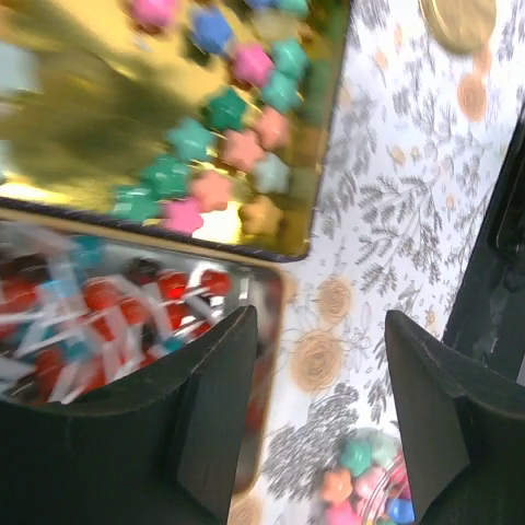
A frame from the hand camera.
Q: Which do the jaws come closer to, the gold tin seen at (81, 137) or the round gold lid?
A: the gold tin
